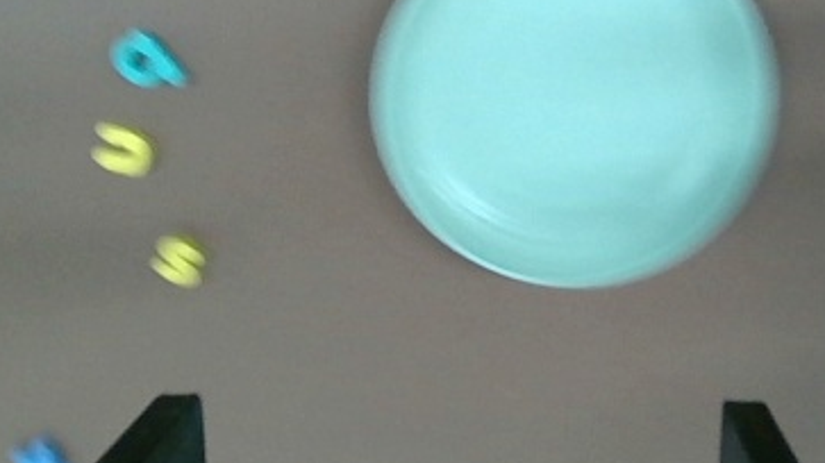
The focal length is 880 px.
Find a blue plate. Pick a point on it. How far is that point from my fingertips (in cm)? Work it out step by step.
Where the fingertips would meet: pixel (470, 420), depth ≈ 16.4 cm
Blue plate: pixel (576, 80), depth ≈ 46.3 cm
Forward = object depth − fingertip depth = 46.3 − 16.4 = 29.9 cm
Right of the fingertips ≈ 3.6 cm
Down from the fingertips ≈ -7.1 cm
Distance = √(forward² + right² + down²) = √(29.9² + 3.6² + (-7.1)²) = 30.9 cm
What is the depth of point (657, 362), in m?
0.51
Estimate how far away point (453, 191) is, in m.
0.47
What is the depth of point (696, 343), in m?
0.51
